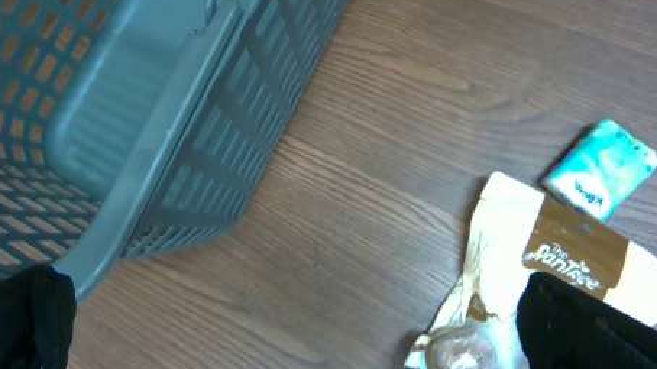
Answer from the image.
Direction check: does moving the grey plastic basket at column 84, row 10 to the teal packet at column 609, row 162 mean going left or right in the image?
right
In the image, to move the grey plastic basket at column 84, row 10 to the teal packet at column 609, row 162, is the direction down or up?
down
